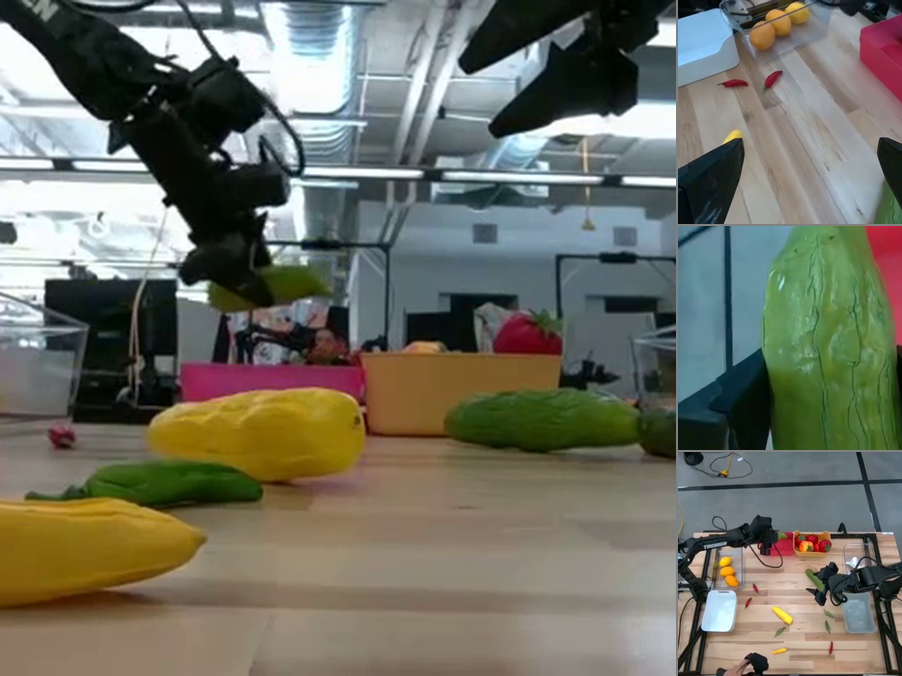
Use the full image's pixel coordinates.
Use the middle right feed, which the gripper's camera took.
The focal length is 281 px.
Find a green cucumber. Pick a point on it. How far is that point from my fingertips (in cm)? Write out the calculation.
Where the fingertips would meet: at (833, 360), depth ≈ 11.0 cm
Green cucumber: at (831, 351), depth ≈ 7.5 cm
Forward = object depth − fingertip depth = 7.5 − 11.0 = -3.5 cm
Right of the fingertips ≈ -0.4 cm
Down from the fingertips ≈ -0.8 cm
Straight-line distance = √(forward² + right² + down²) = √((-3.5)² + (-0.4)² + (-0.8)²) = 3.6 cm
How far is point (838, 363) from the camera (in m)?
0.074
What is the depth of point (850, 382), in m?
0.074
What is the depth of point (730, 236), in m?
1.826
